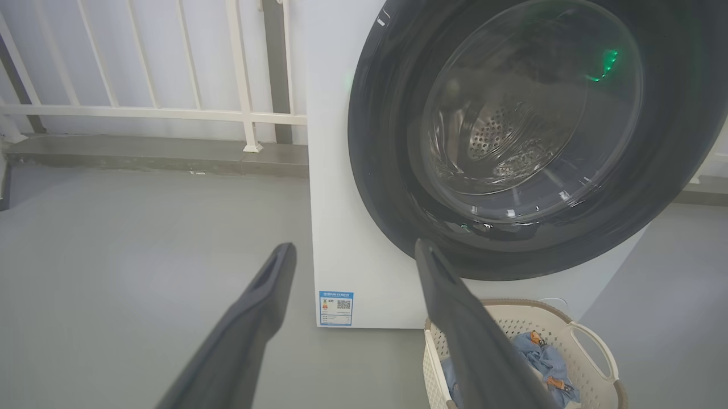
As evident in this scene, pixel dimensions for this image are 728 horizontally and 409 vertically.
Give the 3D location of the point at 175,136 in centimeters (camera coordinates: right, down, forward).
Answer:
(-91.4, -40.3, 132.2)

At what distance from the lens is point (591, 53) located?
33.6cm

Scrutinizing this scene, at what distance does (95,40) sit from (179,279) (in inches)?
42.25

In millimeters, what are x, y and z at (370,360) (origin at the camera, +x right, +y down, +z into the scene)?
(12, 288, 565)

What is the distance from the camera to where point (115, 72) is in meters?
1.086

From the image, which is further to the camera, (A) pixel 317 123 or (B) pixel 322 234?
(B) pixel 322 234

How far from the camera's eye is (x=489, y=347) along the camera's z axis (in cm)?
6.3

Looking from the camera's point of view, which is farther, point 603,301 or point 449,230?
point 603,301

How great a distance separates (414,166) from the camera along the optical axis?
0.403 meters

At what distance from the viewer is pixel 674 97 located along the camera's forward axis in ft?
1.070

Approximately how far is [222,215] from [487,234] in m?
0.873

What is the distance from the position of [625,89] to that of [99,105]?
1725 millimetres

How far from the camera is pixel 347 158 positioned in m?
0.391

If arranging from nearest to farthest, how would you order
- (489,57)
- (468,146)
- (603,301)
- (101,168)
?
(489,57) < (468,146) < (603,301) < (101,168)

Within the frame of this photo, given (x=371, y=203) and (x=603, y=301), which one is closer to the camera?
(x=371, y=203)

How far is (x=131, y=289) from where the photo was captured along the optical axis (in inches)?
26.36

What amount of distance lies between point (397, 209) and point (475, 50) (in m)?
0.225

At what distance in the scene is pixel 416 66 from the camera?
323 millimetres

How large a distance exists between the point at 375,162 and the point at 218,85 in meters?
1.103

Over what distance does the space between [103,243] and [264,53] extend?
0.876 meters

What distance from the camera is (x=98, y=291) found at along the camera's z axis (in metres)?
0.652

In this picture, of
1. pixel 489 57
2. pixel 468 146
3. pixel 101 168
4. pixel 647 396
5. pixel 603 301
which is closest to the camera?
pixel 489 57

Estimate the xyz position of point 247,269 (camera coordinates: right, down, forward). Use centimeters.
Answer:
(-31.8, 13.6, 75.7)
